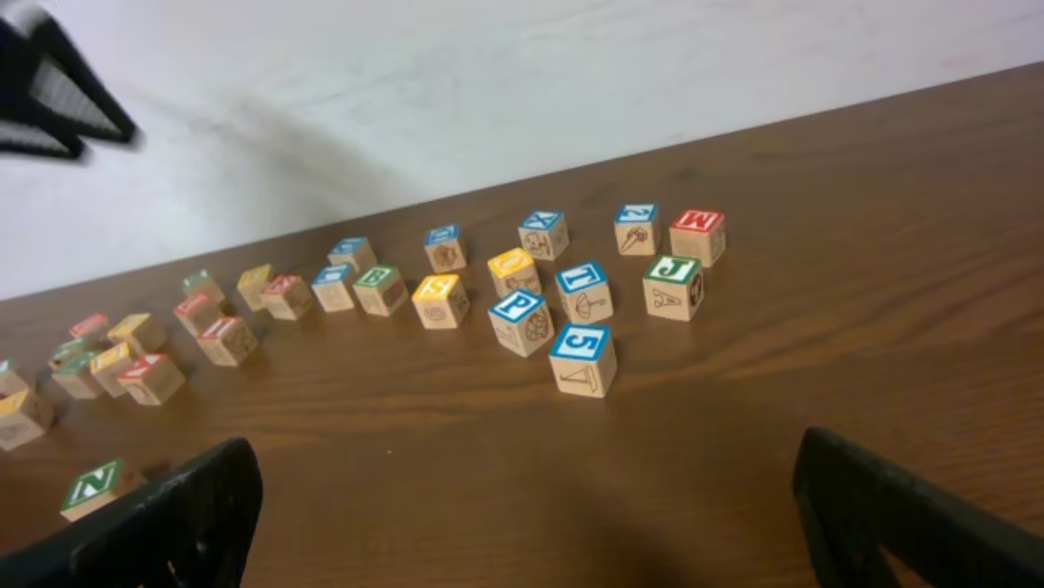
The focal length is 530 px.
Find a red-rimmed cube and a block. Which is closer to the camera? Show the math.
Red-rimmed cube: pixel (154, 378), depth ≈ 41.5 cm
Block: pixel (581, 351), depth ≈ 30.3 cm
Comparison: 30.3 < 41.5
Closer to the camera: block
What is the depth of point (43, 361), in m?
0.537
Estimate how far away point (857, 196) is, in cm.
41.5
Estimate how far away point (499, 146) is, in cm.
59.2
